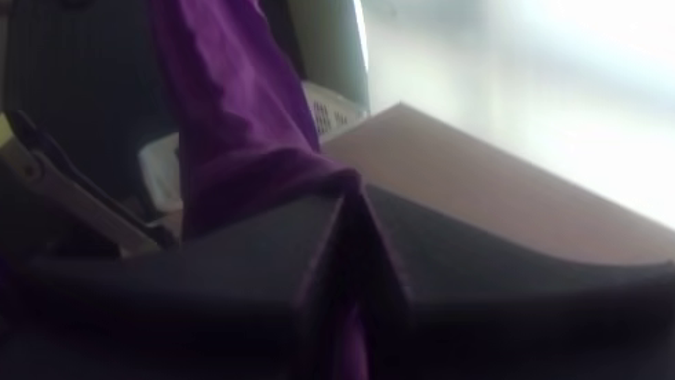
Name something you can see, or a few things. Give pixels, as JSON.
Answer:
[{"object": "shirt", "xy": [247, 103]}]

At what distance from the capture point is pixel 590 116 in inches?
33.95

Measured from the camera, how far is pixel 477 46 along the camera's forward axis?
1.045m

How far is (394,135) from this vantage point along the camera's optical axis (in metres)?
1.064

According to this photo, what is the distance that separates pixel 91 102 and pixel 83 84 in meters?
0.077

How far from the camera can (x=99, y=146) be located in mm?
1706

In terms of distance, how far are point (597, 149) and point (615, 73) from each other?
0.599 ft

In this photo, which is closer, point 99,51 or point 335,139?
point 335,139

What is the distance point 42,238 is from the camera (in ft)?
6.054

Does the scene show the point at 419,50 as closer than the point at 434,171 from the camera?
No

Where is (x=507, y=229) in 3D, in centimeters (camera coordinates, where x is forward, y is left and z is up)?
(75.8, -28.0, -7.5)

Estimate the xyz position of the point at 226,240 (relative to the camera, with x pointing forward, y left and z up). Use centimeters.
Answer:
(6.5, 1.5, -0.7)

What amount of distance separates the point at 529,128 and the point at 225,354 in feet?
3.589

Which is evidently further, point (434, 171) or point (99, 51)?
point (99, 51)

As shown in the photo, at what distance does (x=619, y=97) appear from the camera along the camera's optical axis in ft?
2.543

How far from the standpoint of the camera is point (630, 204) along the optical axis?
86.3cm

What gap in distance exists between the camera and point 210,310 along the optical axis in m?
0.041

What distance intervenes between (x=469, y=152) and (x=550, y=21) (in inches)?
12.43
